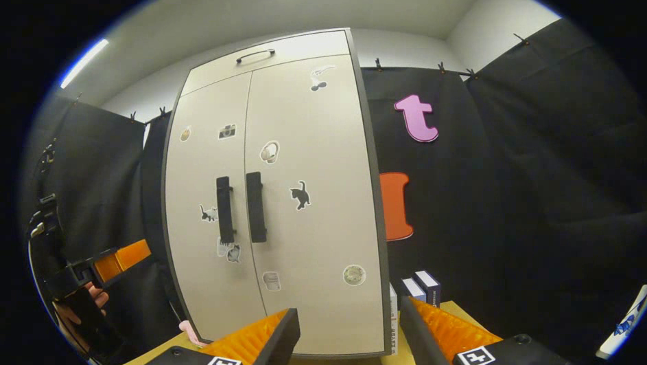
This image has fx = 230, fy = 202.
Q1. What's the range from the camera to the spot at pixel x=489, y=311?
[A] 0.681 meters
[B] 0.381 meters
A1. [A]

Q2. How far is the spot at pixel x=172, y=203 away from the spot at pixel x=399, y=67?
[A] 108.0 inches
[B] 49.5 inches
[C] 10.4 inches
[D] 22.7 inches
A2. [B]

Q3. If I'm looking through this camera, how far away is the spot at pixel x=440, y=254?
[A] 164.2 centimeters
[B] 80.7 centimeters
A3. [B]

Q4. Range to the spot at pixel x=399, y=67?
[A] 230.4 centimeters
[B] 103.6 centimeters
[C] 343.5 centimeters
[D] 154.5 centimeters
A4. [B]

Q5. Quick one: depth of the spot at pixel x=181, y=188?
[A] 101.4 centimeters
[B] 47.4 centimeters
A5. [B]

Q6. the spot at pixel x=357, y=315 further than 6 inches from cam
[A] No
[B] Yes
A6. [B]

